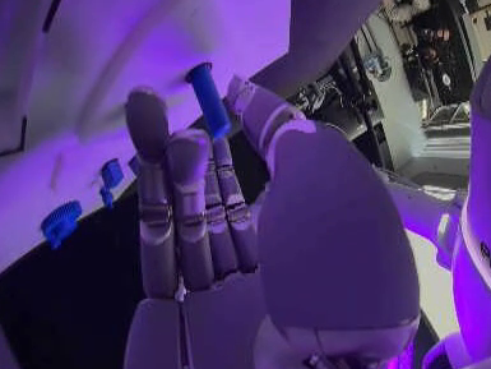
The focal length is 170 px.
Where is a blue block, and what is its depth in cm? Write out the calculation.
Position in the image: (214, 112)
Endpoints: (197, 66), (220, 135)
Size in the image = √((220 - 197)² + (135 - 66)²) = 73 px
Physical size ≈ 4.5 cm
Distance = focal length · physical size / size in the image = 170 · 4.5 / 73 = 10.5 cm
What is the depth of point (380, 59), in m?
1.17
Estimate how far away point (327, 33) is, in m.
0.22
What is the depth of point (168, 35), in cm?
6.8
